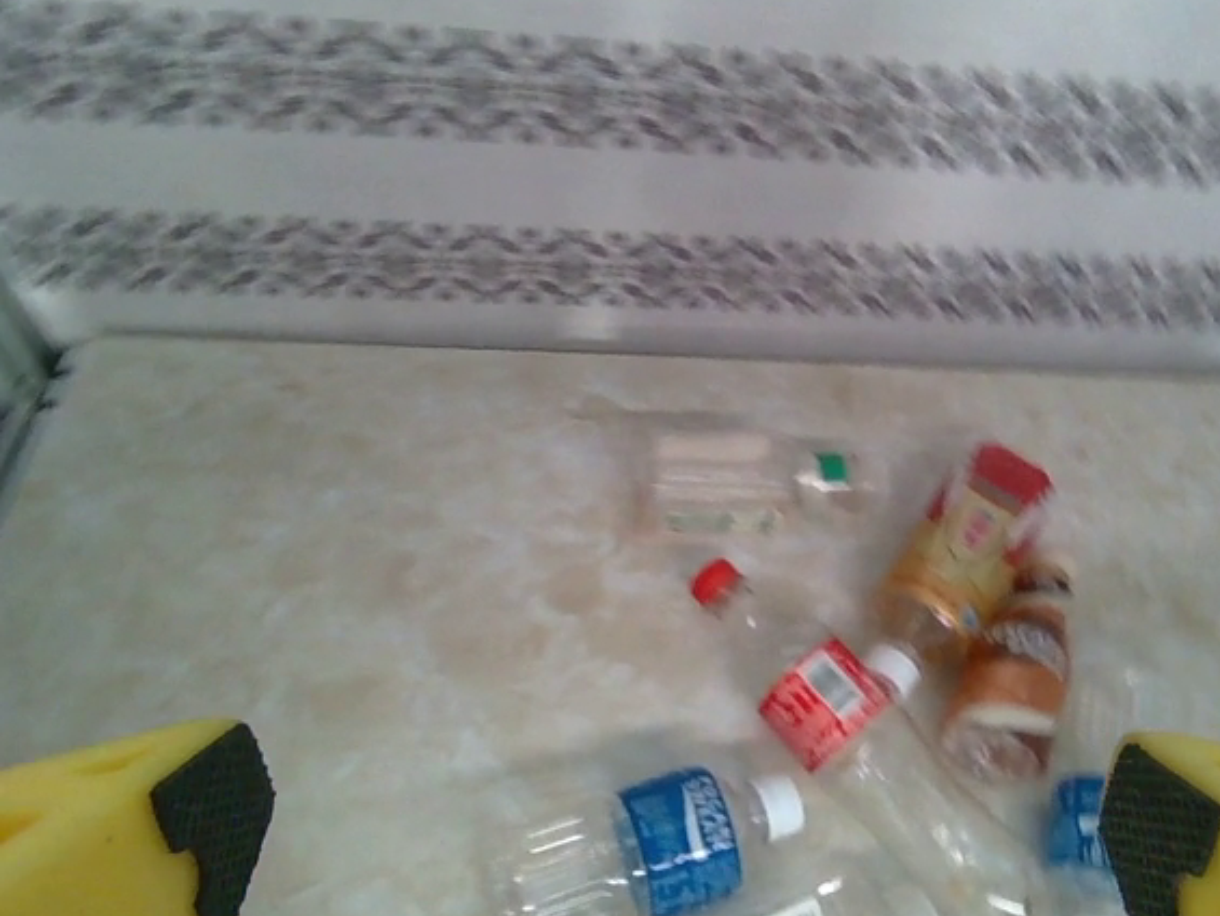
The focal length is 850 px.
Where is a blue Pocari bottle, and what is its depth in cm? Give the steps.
Location: (651, 852)
Edge pixels: (494, 912), (796, 787)
Size in the image = sqrt((796 - 494)**2 + (912 - 787)**2) = 327 px
Real size ~ 16.4 cm
Distance from the camera = focal length * real size / size in the image = 850 * 16.4 / 327 = 42.6 cm
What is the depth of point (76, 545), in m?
0.512
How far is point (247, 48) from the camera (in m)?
0.457
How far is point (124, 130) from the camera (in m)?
0.490
